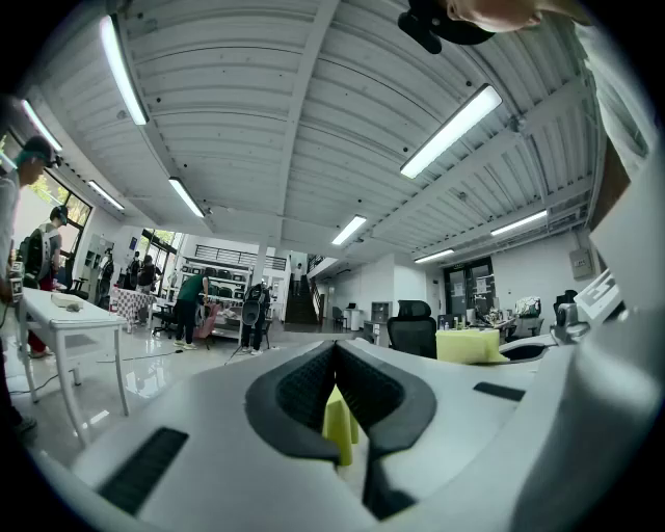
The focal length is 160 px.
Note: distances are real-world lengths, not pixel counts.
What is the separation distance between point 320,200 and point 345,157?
3.205 feet

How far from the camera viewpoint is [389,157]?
1.659 meters

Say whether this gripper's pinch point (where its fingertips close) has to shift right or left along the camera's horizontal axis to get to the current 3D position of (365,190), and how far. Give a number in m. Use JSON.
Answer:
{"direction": "right", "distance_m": 0.518}

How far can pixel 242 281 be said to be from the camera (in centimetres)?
344.5

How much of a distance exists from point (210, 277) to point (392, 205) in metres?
4.176

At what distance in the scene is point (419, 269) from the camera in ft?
15.585

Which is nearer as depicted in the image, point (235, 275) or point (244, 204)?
point (244, 204)

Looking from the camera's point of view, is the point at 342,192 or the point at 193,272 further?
the point at 193,272

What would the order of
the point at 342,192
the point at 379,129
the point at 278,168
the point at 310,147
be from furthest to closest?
the point at 342,192 > the point at 278,168 > the point at 310,147 > the point at 379,129

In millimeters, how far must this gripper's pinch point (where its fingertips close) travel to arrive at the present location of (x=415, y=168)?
1871

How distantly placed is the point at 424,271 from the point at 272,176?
5.089 m

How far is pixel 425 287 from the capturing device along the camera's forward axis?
15.428 feet

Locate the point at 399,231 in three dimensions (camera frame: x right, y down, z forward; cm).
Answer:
(157.5, -79.9, 343.7)

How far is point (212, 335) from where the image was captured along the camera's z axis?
9.521 ft

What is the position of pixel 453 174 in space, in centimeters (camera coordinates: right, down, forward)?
(160.0, -120.5, 157.8)

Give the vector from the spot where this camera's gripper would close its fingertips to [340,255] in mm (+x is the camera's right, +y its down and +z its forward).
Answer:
(252, -375, 4746)

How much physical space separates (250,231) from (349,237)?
2.675m

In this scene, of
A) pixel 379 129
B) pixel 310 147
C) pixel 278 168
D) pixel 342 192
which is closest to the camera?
pixel 379 129

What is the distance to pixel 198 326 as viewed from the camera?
227.9cm

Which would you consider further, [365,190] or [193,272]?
[193,272]

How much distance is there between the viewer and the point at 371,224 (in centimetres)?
332.4

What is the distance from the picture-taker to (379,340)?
3.894 metres

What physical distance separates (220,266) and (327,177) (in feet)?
10.541

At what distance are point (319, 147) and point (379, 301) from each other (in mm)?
4260

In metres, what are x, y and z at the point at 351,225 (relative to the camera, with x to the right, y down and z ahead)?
(0.342, -0.683, 2.646)

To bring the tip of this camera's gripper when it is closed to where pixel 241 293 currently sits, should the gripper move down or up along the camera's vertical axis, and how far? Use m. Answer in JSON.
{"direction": "down", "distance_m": 0.617}

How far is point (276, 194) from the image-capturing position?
2.510 metres
